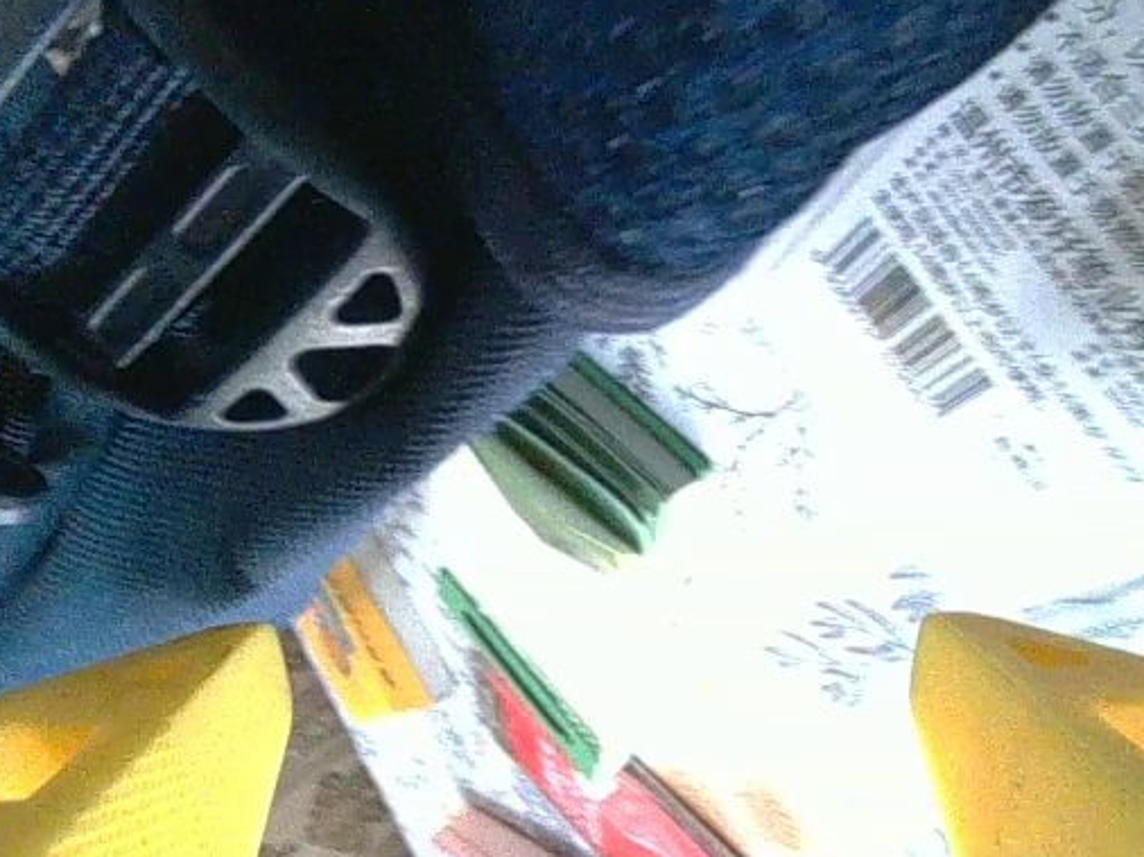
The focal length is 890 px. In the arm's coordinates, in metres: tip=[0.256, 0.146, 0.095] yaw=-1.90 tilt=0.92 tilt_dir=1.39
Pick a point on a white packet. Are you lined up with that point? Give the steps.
White packet: at (1093, 209)
Spot straight below the gripper: (979, 394)
Gap right in the image ≈ 0.008 m
Gap up in the image ≈ 0.033 m
Image right, in the arm's axes = (cos(yaw), sin(yaw)) = (cos(-1.90), sin(-1.90)) = (-0.323, -0.946)
Image up, in the arm's axes = (-sin(yaw), cos(yaw)) = (0.946, -0.323)
Move = gap right · image right + gap up · image up = 0.008 · (-0.323, -0.946) + 0.033 · (0.946, -0.323) = (0.029, -0.018) m
Goal = tip + move = (0.256, 0.146) + (0.029, -0.018) = (0.285, 0.128) m
Length of the move = √(0.029² + (-0.018)²) = 0.034 m
Lined up (within 0.02 m)? 0.034 ≥ 0.02, so no
